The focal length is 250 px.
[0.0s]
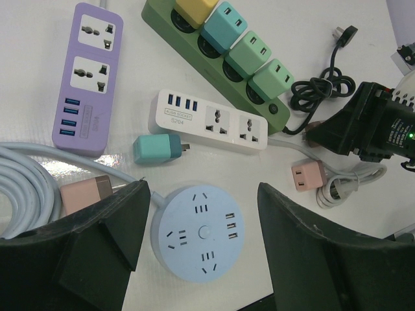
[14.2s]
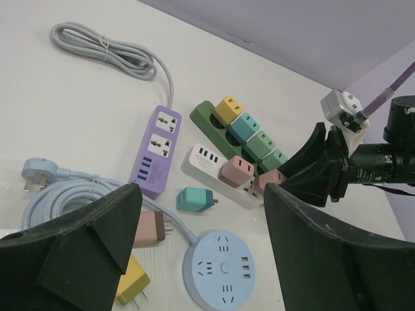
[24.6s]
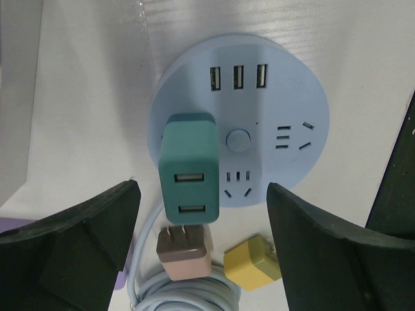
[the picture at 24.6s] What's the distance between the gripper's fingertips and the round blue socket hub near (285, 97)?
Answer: 6.8 centimetres.
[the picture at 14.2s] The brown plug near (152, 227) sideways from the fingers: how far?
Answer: Left 7.2 centimetres.
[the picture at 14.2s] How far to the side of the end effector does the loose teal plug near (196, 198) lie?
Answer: Left 1.7 centimetres.
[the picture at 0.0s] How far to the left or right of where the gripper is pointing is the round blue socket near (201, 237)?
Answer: Left 0.5 centimetres.
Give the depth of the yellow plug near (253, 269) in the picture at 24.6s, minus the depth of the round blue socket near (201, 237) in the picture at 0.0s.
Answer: -6.2 centimetres.
